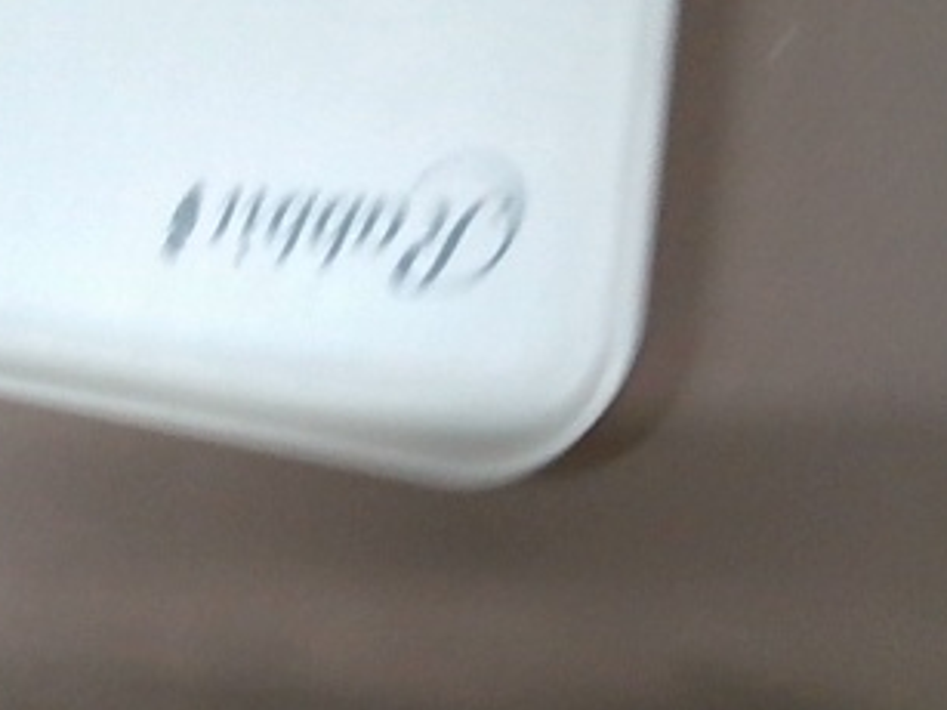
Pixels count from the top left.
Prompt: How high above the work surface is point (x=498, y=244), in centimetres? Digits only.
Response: 0.0

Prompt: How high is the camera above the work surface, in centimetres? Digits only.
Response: 22.7

